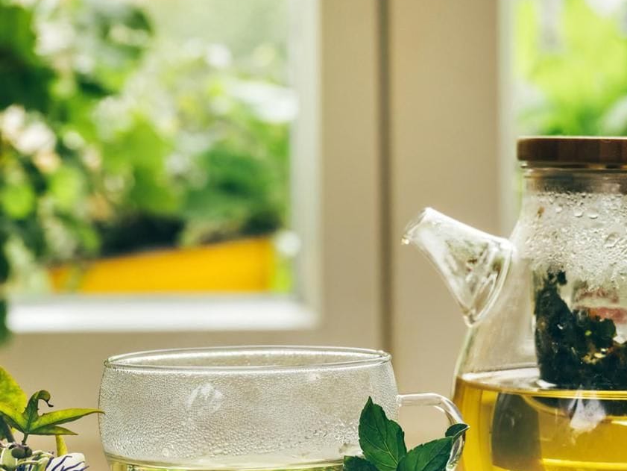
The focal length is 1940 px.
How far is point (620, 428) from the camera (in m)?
0.70
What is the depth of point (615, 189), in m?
0.74
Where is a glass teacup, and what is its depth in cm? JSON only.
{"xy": [241, 432], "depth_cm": 67.2}
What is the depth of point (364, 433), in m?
0.67
